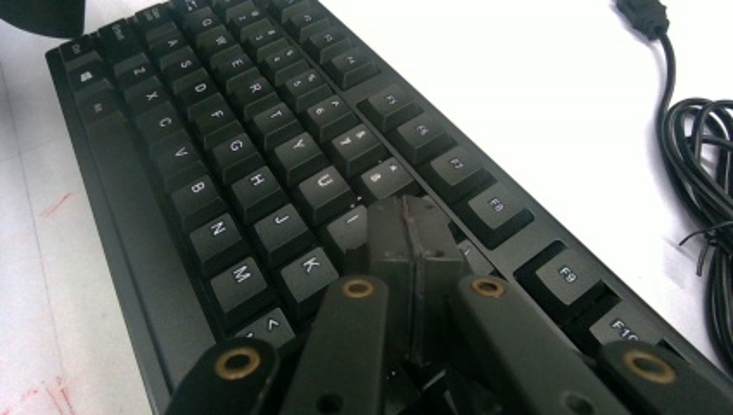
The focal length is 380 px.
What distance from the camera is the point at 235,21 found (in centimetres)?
17.5

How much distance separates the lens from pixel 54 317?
5.08 inches

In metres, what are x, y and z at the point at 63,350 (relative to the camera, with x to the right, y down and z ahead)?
(-0.100, 0.047, 0.123)

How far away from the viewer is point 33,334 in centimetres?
12.6

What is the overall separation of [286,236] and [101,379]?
75 millimetres

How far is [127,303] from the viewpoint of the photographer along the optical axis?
0.117 m

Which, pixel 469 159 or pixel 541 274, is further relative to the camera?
pixel 469 159

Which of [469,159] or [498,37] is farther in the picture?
[498,37]

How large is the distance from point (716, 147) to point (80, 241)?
25.3cm

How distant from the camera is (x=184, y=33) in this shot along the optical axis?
18.0cm

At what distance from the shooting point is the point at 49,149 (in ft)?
0.550

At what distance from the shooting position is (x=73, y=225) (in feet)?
0.483

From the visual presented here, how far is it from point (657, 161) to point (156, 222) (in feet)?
0.632

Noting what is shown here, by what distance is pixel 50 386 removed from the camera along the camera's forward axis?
118mm

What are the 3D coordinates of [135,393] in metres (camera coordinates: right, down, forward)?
(-0.071, 0.058, 0.116)

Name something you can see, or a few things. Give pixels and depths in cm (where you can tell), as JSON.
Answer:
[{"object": "cable", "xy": [701, 165]}, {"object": "keyboard", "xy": [215, 156], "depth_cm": 13.5}]

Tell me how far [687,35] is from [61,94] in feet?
0.994
